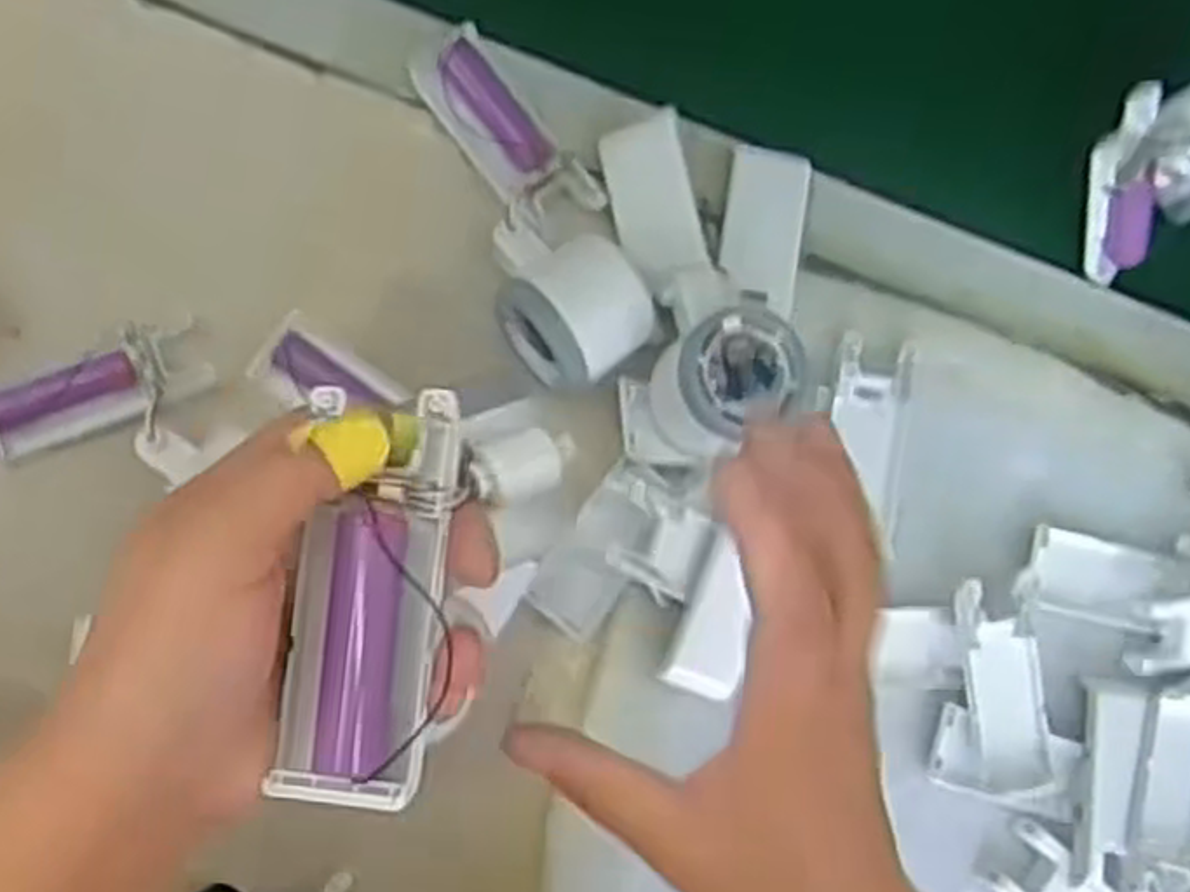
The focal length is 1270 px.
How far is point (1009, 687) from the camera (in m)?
0.60
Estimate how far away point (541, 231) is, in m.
0.56
